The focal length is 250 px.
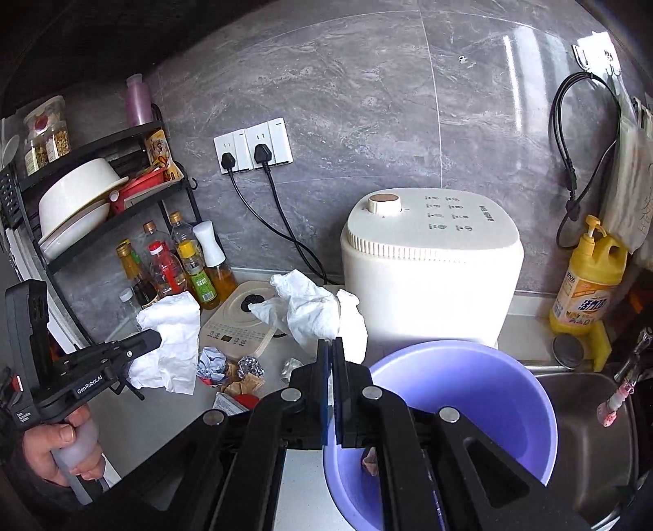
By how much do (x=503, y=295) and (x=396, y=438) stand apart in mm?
211

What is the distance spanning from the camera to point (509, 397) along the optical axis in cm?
17.6

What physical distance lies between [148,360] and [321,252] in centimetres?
40.2

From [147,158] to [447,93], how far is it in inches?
28.50

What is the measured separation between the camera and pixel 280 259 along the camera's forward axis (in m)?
0.578

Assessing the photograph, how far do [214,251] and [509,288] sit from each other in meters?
0.573

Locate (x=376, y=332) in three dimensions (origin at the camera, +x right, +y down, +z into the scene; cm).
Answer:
(5.4, 5.6, 26.3)

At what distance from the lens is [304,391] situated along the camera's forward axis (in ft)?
0.264

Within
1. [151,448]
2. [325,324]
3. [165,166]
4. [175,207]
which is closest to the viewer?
[325,324]

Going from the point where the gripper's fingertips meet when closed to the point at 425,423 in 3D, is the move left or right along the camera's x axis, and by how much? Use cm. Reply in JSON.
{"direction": "right", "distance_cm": 3.1}

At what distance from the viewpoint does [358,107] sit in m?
0.331

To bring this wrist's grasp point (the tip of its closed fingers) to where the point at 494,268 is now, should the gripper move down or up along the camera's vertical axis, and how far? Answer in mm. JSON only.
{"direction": "up", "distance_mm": 47}

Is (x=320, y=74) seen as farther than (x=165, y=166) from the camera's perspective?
No

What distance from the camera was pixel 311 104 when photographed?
1.144ft

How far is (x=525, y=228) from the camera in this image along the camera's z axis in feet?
1.096

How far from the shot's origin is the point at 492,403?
198mm

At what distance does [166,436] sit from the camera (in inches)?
12.28

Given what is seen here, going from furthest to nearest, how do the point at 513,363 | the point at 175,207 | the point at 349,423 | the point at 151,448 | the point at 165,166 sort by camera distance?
the point at 175,207, the point at 165,166, the point at 151,448, the point at 513,363, the point at 349,423

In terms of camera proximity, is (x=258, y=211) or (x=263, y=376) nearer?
(x=263, y=376)

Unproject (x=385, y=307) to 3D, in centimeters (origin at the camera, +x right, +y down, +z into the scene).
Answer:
(5.8, 2.7, 23.9)

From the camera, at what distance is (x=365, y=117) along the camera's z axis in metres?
0.337

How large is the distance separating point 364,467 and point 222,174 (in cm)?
58.4

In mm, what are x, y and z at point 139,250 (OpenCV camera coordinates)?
(-508, -79, 542)

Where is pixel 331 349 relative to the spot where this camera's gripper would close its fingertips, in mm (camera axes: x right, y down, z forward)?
(1, -4, -12)

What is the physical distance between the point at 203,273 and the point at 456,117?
0.616 metres

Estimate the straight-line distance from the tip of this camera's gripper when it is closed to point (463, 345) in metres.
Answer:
0.156

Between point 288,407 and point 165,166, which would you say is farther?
point 165,166
